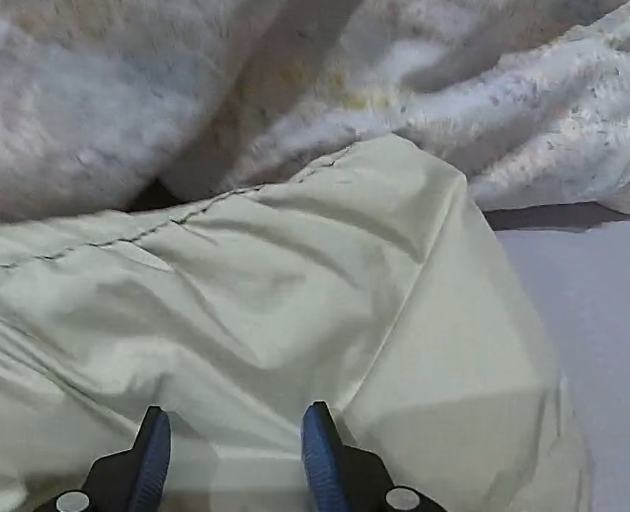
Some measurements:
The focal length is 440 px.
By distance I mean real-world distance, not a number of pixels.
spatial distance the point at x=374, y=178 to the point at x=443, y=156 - 6.5 cm
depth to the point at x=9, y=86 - 15.1 cm
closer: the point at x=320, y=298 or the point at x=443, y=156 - the point at x=320, y=298
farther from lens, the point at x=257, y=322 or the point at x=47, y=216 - the point at x=47, y=216
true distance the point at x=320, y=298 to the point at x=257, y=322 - 2.3 cm
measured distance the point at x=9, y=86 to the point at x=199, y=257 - 12.2 cm
